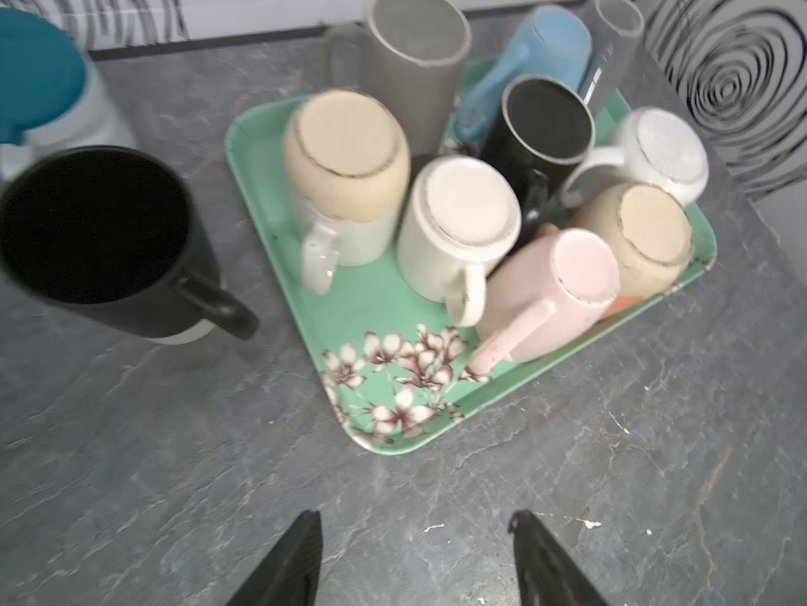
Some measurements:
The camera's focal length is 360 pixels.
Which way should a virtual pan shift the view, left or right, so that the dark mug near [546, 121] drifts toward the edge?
left
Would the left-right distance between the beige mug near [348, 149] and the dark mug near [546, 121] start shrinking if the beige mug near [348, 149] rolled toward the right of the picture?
yes
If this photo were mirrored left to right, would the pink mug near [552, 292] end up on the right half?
no
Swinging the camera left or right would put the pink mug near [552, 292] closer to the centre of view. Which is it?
right
